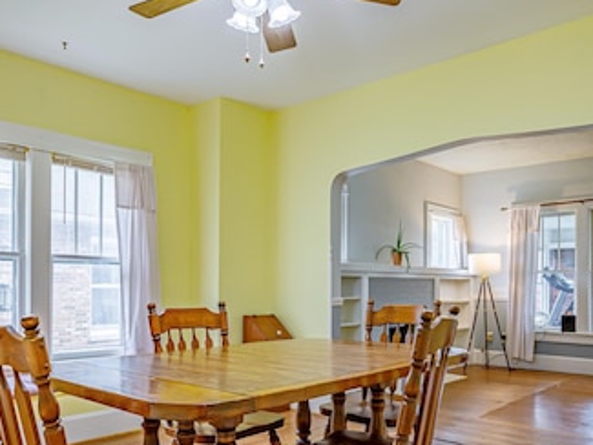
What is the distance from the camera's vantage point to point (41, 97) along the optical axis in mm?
4021

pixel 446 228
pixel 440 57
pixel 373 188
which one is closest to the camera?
pixel 440 57

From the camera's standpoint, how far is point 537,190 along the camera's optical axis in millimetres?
6998

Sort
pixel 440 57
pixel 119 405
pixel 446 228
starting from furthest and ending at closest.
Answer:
pixel 446 228, pixel 440 57, pixel 119 405

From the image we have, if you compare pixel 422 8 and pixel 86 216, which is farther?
pixel 86 216

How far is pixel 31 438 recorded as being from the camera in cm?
139

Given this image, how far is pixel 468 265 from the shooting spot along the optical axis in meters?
7.43

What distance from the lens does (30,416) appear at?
1.39 m

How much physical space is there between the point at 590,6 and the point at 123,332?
3923 millimetres

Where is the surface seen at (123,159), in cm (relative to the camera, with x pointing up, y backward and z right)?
(50, -445, -142)

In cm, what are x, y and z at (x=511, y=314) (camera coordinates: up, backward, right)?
(-121, -688, 277)

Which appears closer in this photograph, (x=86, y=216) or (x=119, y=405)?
(x=119, y=405)

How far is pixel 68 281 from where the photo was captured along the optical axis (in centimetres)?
411

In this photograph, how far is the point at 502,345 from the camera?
703 cm

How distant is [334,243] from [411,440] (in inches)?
110

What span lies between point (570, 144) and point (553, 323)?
7.42 feet

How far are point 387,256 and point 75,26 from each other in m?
4.22

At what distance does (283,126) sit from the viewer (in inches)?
199

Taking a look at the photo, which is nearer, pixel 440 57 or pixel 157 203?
pixel 440 57

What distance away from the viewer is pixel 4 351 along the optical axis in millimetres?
1387

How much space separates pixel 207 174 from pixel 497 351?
15.3 feet

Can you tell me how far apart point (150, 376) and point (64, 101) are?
3018 mm

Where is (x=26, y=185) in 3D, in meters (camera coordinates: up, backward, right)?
(0.26, -3.90, -1.95)
